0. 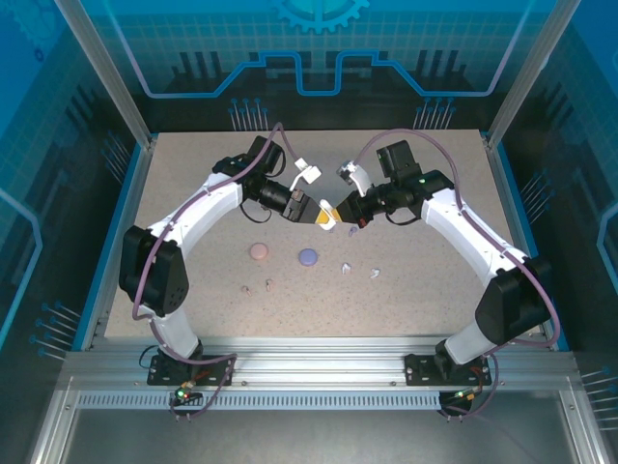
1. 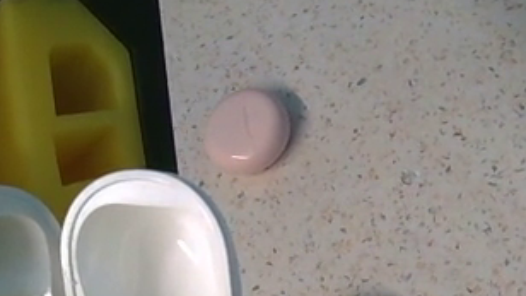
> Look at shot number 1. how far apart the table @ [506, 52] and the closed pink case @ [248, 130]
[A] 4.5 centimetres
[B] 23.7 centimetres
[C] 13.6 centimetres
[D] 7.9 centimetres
[C] 13.6 centimetres
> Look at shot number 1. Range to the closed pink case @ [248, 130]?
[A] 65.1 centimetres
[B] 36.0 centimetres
[B] 36.0 centimetres
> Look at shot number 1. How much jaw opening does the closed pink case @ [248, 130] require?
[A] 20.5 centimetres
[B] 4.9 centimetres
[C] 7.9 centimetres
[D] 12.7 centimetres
[B] 4.9 centimetres
